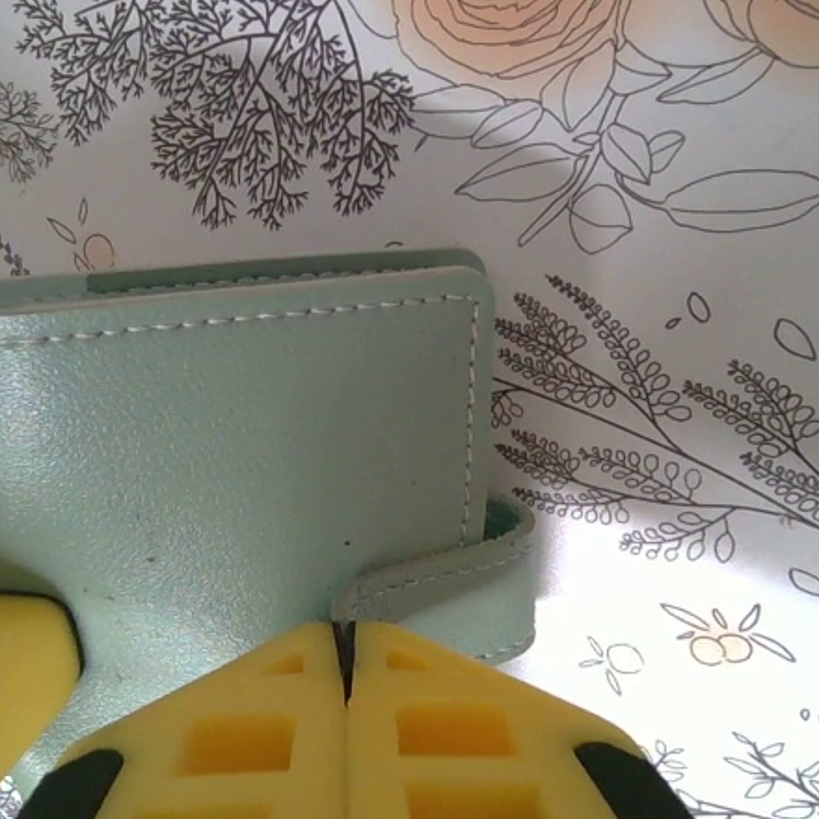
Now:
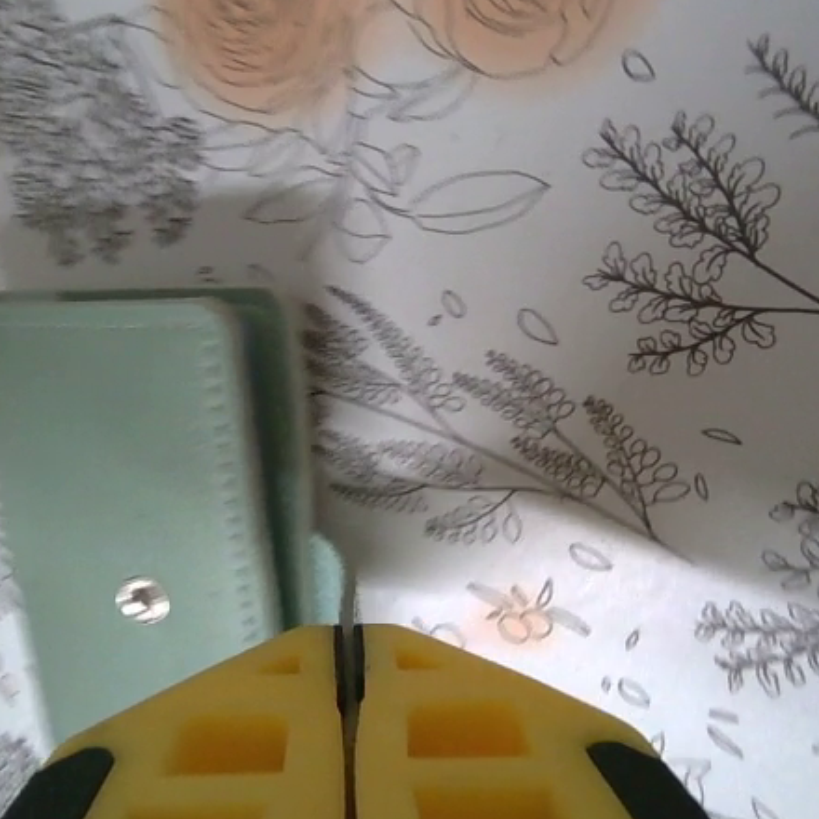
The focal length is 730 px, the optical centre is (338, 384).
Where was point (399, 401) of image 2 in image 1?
[613, 405]
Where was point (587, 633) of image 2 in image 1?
[792, 661]
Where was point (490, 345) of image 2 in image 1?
[735, 354]
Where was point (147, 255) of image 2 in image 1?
[324, 222]
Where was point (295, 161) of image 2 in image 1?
[530, 135]
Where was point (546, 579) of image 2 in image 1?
[754, 603]
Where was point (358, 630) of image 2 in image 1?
on the gripper
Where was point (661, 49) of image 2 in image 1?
out of view
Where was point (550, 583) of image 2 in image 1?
[758, 607]
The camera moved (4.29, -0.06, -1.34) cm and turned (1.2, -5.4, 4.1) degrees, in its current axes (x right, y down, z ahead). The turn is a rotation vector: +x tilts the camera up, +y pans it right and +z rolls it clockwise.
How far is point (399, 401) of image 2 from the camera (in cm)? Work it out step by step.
In image 1: (613, 405)
Lens distortion: small
With the camera's turn undone = (613, 405) rotated by (-1.2, 5.4, -4.1) degrees = (696, 398)
Disparity in x = 696 - 399 = 297 px
Pixels from centre = 696 - 338 = 358 px
Depth = (focal length × move right - pixels from centre × move ahead) / disparity = (730 × 4.29 - 358 × (-1.34)) / 297 = (3131.7 - (-479.72)) / 297 = 3611.42 / 297 = 12.2 cm
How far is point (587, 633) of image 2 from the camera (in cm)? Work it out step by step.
In image 1: (792, 661)
Lens distortion: small
With the camera's turn undone = (792, 661) rotated by (-1.2, 5.4, -4.1) degrees = (919, 660)
Disparity in x = 919 - 587 = 332 px
Pixels from centre = 919 - 338 = 581 px
Depth = (focal length × move right - pixels from centre × move ahead) / disparity = (730 × 4.29 - 581 × (-1.34)) / 332 = (3131.7 - (-778.54)) / 332 = 3910.24 / 332 = 11.8 cm
